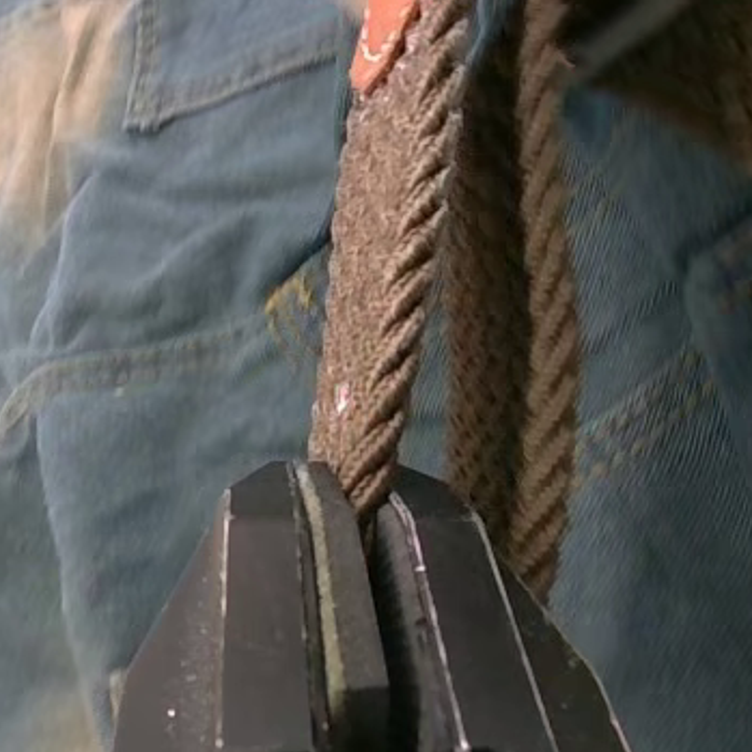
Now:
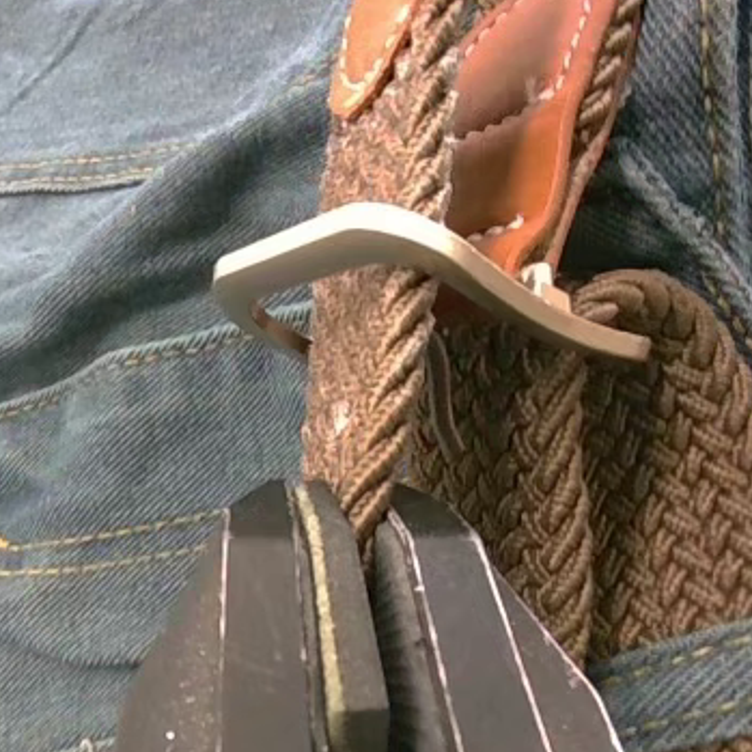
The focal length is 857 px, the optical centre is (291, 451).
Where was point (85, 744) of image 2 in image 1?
hidden
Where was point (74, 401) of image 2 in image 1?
hidden
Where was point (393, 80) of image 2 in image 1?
moved
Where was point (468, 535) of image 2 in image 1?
on the gripper
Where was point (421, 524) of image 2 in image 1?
on the gripper
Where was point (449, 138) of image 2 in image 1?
moved
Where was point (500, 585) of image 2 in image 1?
on the gripper
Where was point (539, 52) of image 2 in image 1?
out of view
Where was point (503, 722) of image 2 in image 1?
on the gripper
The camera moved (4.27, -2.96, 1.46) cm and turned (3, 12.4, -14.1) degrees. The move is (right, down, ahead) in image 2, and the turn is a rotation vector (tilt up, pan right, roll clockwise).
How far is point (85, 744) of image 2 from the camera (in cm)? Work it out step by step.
Same point in image 1: hidden, so can't triangulate
Estimated depth ≈ 15.9 cm
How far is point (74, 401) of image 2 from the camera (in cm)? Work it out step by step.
Same point in image 1: hidden, so can't triangulate
Estimated depth ≈ 18.6 cm
